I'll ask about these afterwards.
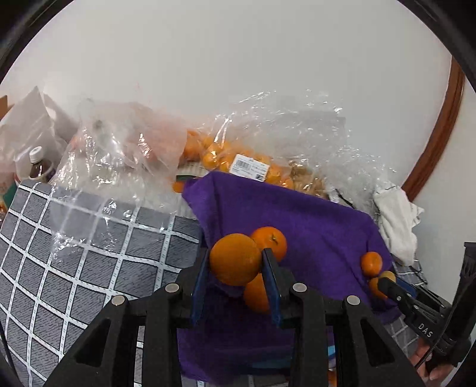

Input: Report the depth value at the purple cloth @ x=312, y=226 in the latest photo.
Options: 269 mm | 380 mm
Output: 269 mm
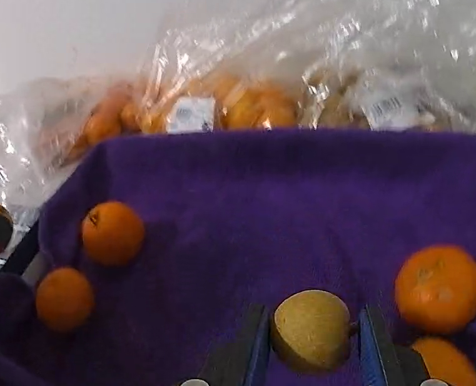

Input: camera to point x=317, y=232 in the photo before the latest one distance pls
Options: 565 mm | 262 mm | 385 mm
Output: 262 mm
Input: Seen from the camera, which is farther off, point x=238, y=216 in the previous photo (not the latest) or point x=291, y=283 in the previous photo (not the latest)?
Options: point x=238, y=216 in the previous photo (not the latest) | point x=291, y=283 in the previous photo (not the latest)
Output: point x=238, y=216 in the previous photo (not the latest)
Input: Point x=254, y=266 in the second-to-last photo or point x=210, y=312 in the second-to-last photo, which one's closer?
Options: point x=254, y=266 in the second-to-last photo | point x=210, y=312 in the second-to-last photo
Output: point x=254, y=266 in the second-to-last photo
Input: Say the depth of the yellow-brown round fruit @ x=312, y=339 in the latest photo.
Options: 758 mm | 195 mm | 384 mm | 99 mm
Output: 99 mm
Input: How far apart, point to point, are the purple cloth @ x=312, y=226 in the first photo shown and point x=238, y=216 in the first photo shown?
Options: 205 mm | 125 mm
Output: 125 mm
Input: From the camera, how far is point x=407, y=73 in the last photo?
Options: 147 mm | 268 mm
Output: 268 mm
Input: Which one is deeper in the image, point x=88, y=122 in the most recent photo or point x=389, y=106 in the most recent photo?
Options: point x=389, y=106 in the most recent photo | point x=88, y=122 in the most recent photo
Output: point x=88, y=122 in the most recent photo
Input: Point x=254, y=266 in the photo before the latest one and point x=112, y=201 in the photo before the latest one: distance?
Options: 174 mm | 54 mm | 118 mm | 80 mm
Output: 174 mm
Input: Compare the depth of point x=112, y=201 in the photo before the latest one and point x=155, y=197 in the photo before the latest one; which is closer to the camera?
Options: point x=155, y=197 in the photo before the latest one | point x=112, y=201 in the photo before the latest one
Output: point x=112, y=201 in the photo before the latest one
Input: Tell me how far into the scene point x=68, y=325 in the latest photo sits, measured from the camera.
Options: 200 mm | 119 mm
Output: 200 mm
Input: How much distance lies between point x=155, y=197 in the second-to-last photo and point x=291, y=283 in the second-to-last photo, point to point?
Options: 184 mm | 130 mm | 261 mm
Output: 184 mm
